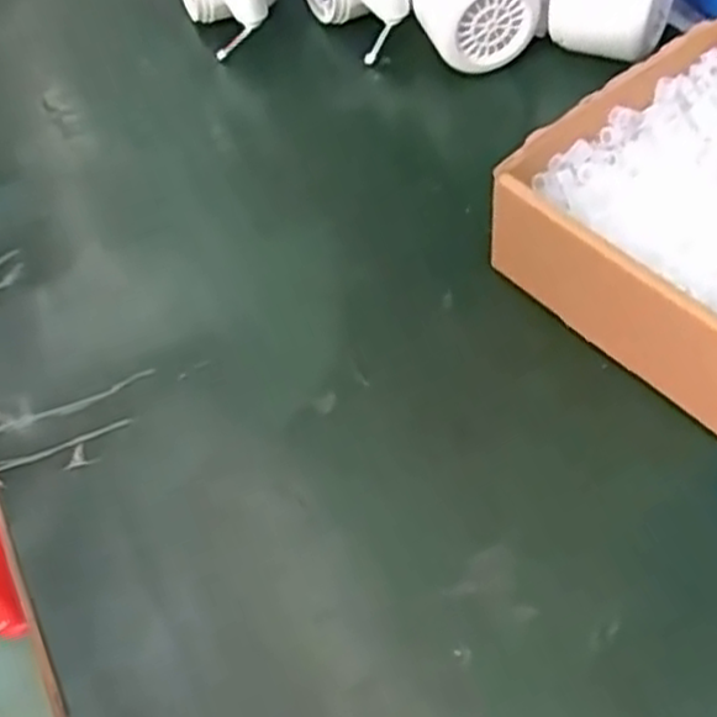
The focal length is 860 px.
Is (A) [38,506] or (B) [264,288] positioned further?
(B) [264,288]

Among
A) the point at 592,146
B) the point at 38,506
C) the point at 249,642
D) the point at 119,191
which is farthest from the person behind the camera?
the point at 119,191

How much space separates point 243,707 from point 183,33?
1.293 ft

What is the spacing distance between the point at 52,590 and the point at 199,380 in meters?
0.103

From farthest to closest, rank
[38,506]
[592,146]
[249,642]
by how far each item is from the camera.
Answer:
[592,146] → [38,506] → [249,642]

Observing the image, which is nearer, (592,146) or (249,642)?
(249,642)

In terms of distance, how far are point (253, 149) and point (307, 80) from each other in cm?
7.8

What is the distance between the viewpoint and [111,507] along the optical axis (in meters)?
0.320

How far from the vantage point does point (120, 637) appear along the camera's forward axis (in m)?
0.287

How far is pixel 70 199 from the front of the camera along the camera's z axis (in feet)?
1.394

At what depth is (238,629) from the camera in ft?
0.949

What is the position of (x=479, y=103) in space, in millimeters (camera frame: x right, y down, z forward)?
(67, -141, 479)

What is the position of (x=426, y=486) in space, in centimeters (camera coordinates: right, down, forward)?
(2.6, 4.9, 32.5)

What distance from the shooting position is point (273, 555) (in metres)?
0.307

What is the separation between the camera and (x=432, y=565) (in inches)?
11.84

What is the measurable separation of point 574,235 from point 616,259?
0.066ft

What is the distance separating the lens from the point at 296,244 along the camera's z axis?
0.422m

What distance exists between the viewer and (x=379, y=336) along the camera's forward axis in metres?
0.373

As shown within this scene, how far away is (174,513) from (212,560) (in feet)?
0.083

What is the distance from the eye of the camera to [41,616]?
0.947ft

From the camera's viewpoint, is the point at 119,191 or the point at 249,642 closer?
the point at 249,642

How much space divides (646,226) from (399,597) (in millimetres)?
178

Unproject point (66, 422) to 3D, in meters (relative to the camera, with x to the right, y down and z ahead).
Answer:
(-0.117, 0.026, 0.344)
